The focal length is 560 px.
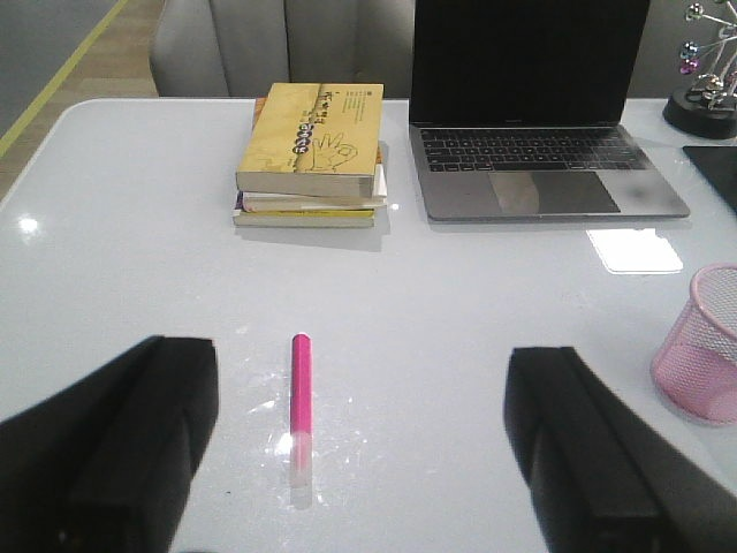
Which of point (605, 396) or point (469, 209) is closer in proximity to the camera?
point (605, 396)

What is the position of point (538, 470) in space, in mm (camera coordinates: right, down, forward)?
(26, 34, 88)

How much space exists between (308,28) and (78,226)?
24.90 inches

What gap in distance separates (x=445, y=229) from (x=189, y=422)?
1.808 ft

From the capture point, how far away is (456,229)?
2.060 ft

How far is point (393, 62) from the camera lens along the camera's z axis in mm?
1032

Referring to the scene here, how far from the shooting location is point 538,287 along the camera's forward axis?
0.564 meters

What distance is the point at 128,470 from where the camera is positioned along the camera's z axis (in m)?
0.073

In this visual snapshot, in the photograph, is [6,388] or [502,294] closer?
[6,388]

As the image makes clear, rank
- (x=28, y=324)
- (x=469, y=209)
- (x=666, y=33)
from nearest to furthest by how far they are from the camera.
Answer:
1. (x=28, y=324)
2. (x=469, y=209)
3. (x=666, y=33)

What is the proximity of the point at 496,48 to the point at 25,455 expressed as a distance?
75.5 cm

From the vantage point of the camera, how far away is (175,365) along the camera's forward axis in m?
0.096

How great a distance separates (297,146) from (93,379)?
0.554 metres

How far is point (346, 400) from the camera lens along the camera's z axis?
0.460 meters

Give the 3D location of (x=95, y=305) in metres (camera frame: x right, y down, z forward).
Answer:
(-0.254, 0.051, 0.526)

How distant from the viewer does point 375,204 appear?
0.616 meters

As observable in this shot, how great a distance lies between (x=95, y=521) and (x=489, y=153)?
70.9 cm

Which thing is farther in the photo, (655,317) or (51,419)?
(655,317)

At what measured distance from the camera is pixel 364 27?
3.406 feet

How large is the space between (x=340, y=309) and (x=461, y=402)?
142 millimetres

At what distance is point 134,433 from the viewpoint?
0.080m

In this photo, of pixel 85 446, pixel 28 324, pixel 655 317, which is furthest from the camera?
pixel 655 317

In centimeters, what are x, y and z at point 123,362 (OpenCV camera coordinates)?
(-4.0, 1.8, 9.2)
